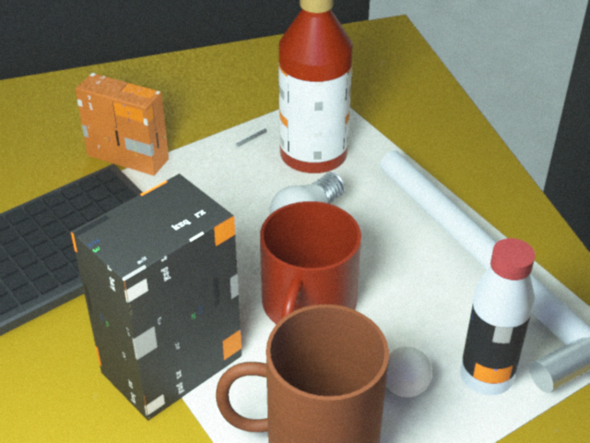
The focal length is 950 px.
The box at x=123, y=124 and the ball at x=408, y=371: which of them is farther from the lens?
the box
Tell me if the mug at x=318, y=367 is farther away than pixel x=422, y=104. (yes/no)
no
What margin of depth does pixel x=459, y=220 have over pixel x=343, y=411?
246 mm
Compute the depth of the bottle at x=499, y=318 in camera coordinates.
694 mm
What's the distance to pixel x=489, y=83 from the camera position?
2431 mm
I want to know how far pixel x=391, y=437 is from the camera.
724 mm
